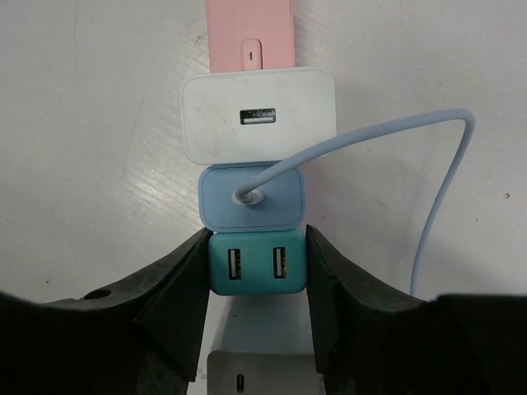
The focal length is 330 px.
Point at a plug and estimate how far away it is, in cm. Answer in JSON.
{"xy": [255, 262], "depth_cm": 12.8}
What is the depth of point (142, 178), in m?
0.18
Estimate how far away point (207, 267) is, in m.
0.13
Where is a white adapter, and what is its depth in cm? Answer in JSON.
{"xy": [258, 115], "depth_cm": 11.2}
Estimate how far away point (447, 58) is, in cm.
16.7
